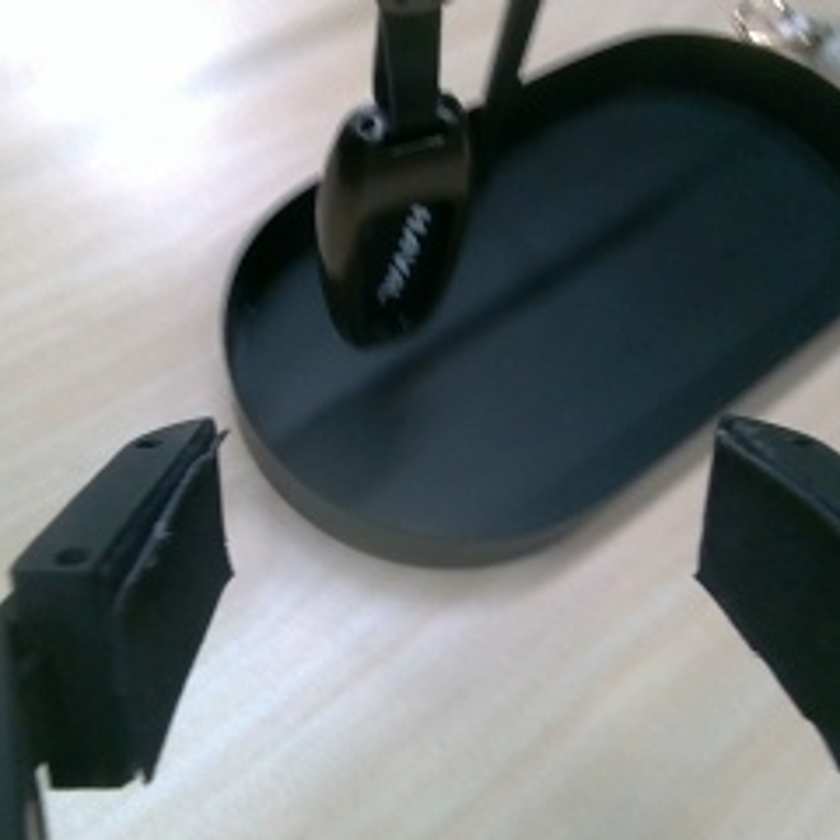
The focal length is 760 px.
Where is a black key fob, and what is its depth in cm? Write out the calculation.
Location: (393, 218)
Edge pixels: (316, 220), (463, 220)
Apparent span = 463 - 316 = 147 px
Actual span ≈ 3.8 cm
Depth = focal length × actual span / apparent span = 760 × 3.8 / 147 = 19.6 cm
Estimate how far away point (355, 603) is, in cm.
23.4
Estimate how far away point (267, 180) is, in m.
0.312
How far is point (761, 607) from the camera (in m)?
0.089
